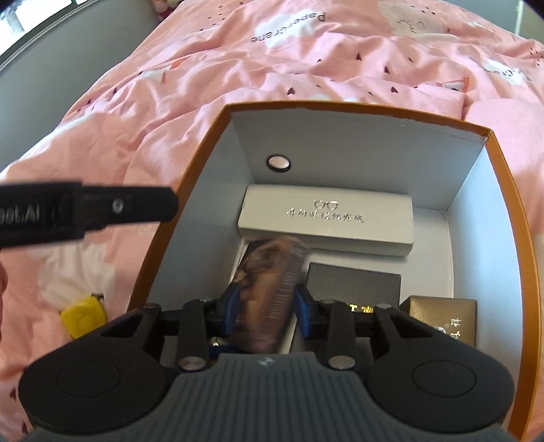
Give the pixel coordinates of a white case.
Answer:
[326,217]

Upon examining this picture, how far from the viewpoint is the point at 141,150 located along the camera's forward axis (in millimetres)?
295

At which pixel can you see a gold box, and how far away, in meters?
(442, 314), 0.143 meters

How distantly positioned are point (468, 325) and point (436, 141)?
0.141m

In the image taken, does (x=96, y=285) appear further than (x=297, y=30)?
No

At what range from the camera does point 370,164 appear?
0.202 meters

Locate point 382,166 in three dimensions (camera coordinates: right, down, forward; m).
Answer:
(0.099, -0.054, 0.200)

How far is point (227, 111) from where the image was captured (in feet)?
0.601

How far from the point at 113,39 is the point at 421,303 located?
194.7cm

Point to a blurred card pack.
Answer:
(268, 289)

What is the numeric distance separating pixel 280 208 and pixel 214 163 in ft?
0.255

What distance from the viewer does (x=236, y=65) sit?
1.215ft

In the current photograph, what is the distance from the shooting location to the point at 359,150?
193 millimetres

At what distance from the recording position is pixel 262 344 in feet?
0.388

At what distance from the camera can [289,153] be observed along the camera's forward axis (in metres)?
0.219

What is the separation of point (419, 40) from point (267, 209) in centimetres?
56.7

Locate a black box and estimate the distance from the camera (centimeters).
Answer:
(353, 284), 18.1 centimeters

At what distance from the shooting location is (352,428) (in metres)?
0.035

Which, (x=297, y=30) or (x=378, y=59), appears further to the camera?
(x=297, y=30)

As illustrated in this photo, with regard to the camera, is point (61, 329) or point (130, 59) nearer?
point (61, 329)

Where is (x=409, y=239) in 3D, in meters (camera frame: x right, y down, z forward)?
(0.119, 0.009, 0.191)
